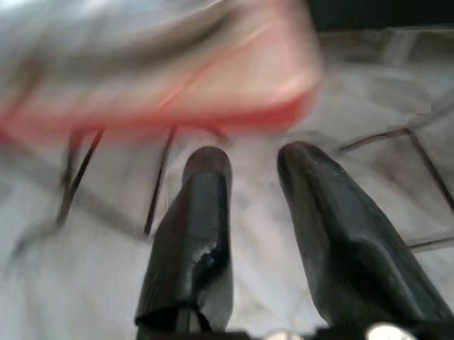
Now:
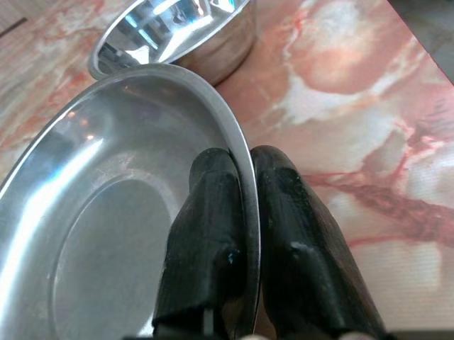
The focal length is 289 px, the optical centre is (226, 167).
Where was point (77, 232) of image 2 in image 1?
out of view
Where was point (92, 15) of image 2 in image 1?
out of view
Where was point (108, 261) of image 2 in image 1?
out of view
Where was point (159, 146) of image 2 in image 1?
out of view
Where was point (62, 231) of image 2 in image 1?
out of view
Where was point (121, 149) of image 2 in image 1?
out of view
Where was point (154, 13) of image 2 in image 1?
out of view
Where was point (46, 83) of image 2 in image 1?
out of view
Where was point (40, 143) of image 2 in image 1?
out of view
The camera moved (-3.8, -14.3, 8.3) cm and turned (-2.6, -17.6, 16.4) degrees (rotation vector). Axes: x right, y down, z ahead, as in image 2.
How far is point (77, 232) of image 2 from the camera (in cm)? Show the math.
In image 1: out of view, so can't triangulate
Estimated depth ≈ 16.5 cm
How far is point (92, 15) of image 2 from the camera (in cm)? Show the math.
In image 1: out of view, so can't triangulate
Estimated depth ≈ 53.1 cm
